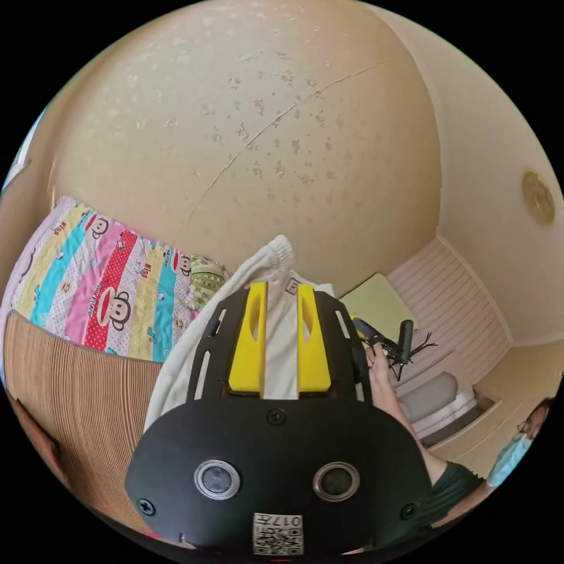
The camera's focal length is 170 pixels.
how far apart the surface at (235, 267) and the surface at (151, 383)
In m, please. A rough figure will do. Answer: 1.10 metres
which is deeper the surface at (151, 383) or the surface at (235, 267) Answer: The surface at (235, 267)
